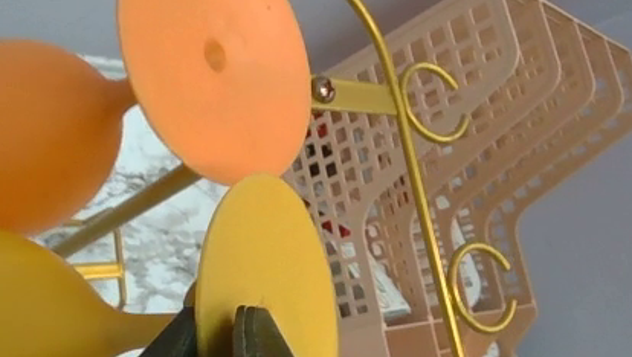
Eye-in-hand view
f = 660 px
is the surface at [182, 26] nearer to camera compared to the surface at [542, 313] Yes
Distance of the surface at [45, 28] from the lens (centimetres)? 51.3 centimetres
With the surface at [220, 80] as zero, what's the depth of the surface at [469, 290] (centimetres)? 60.8 centimetres
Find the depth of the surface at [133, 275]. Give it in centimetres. 53.2 centimetres
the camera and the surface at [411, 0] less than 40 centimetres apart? No
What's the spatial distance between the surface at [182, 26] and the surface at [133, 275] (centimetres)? 39.9 centimetres
